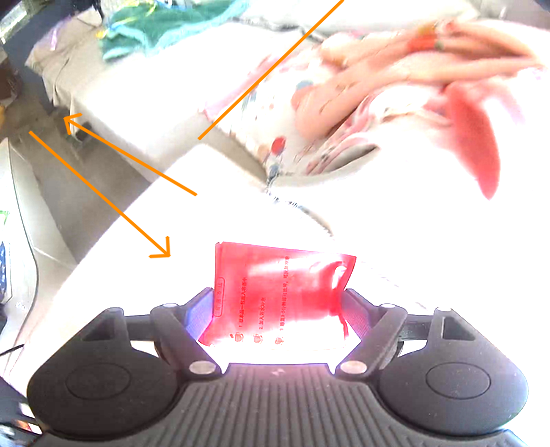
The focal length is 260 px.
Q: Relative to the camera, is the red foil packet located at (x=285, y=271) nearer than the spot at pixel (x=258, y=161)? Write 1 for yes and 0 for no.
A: 1
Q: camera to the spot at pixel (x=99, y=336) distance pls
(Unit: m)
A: 0.065 m
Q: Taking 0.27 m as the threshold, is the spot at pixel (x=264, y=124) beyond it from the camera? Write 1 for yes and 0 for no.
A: 1
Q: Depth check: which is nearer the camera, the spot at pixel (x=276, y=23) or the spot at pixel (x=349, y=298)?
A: The spot at pixel (x=349, y=298)
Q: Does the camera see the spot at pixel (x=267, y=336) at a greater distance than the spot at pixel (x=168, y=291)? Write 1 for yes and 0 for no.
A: 0
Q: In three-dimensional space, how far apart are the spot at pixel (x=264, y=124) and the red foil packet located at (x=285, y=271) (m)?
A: 0.309 m
